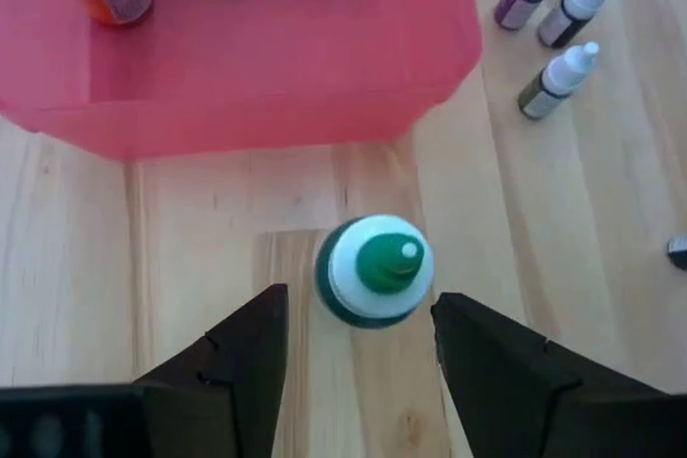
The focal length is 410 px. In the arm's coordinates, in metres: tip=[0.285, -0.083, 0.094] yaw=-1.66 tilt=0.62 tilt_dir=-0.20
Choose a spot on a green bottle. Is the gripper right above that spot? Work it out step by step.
Green bottle: pixel (375, 270)
Going straight down, the gripper lands at: (366, 304)
Gap right in the image ≈ 0.001 m
Gap up in the image ≈ 0.007 m
Image right, in the arm's axes = (cos(yaw), sin(yaw)) = (cos(-1.66), sin(-1.66)) = (-0.089, -0.996)
Image up, in the arm's axes = (-sin(yaw), cos(yaw)) = (0.996, -0.089)
Move = gap right × image right + gap up × image up = 0.001 × (-0.089, -0.996) + 0.007 × (0.996, -0.089) = (0.007, -0.002) m
Goal = tip + move = (0.285, -0.083) + (0.007, -0.002) = (0.292, -0.085) m
Distance to move = √(0.007² + (-0.002)²) = 0.007 m
Lined up (within 0.02 m)? 0.007 < 0.02, so yes
